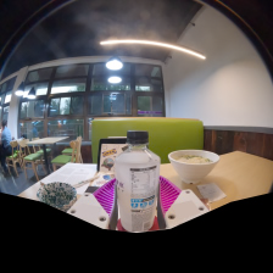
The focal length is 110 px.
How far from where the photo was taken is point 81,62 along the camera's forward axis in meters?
2.371

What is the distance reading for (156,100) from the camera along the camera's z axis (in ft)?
10.296

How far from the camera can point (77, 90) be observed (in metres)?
2.553

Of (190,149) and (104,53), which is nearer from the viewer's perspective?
(190,149)

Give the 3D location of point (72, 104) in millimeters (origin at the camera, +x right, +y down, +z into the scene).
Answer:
(-1858, -911, 2552)

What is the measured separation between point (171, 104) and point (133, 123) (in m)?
2.062

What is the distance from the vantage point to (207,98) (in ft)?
4.263

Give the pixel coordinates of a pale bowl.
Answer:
(193,163)

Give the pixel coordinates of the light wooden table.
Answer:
(244, 173)

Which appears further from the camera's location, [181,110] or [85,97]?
[85,97]

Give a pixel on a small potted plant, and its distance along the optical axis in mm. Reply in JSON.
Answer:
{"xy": [56, 191], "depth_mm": 146}

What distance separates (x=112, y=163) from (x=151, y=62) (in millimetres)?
3575

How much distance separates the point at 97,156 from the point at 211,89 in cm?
177.5

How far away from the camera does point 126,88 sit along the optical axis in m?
2.942

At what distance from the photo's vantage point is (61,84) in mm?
2354

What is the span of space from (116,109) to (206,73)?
95.97 inches

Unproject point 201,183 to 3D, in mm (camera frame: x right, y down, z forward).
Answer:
(232, 171, 301)

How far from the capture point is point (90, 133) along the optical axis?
109.56 inches

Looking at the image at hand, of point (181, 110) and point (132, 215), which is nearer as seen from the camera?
point (132, 215)

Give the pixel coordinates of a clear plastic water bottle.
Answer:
(137, 183)

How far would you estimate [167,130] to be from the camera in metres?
1.099
